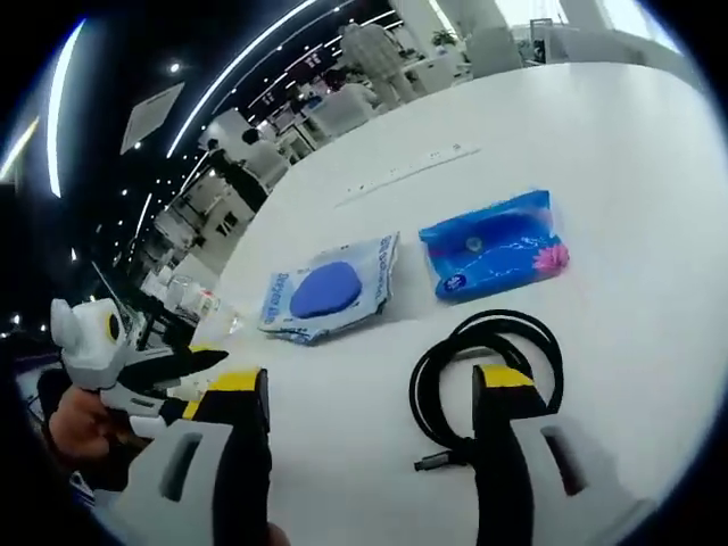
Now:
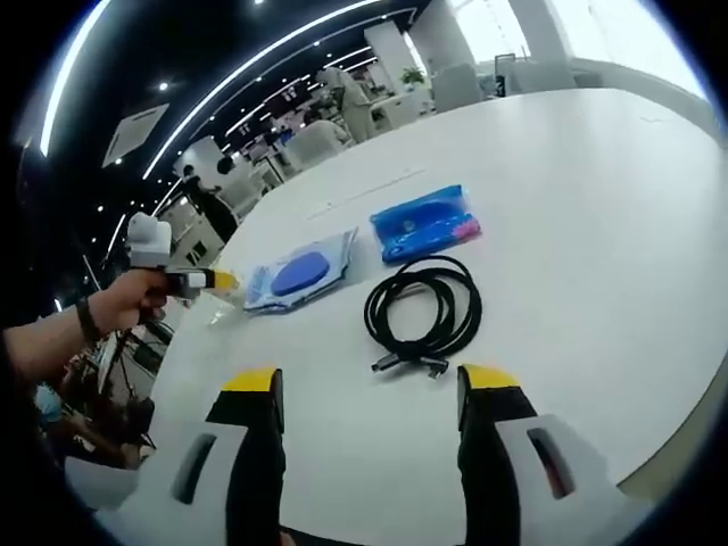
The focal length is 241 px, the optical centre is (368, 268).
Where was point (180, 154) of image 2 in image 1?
[204, 128]
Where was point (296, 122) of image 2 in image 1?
[323, 87]
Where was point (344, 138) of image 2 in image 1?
[375, 100]
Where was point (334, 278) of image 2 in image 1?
[370, 311]
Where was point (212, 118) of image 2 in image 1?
[233, 91]
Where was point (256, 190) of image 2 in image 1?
[284, 159]
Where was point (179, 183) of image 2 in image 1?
[205, 157]
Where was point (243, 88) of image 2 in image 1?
[264, 58]
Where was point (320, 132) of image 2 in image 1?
[349, 96]
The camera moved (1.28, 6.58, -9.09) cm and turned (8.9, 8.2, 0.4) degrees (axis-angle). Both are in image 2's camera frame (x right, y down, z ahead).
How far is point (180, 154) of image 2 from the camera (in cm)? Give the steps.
In image 1: (204, 128)
Lens distortion: too large to triangulate
Depth ≈ 376.3 cm
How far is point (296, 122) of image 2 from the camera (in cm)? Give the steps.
In image 1: (323, 87)
Lens distortion: too large to triangulate
Depth ≈ 264.9 cm
